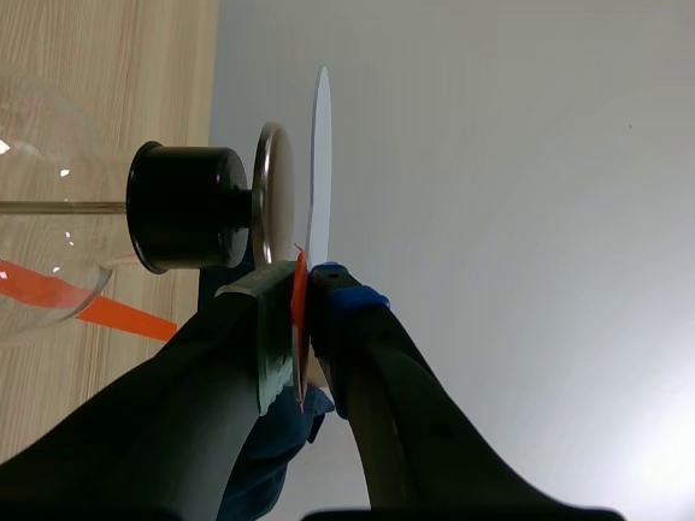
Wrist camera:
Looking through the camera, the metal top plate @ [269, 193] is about 0.13 m away.
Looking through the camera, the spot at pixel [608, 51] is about 0.83 m away.
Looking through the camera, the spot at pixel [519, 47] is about 0.83 m away.
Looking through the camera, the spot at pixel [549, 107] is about 0.87 m away.
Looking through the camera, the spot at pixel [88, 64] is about 0.32 m away.
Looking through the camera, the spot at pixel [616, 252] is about 1.00 m away.
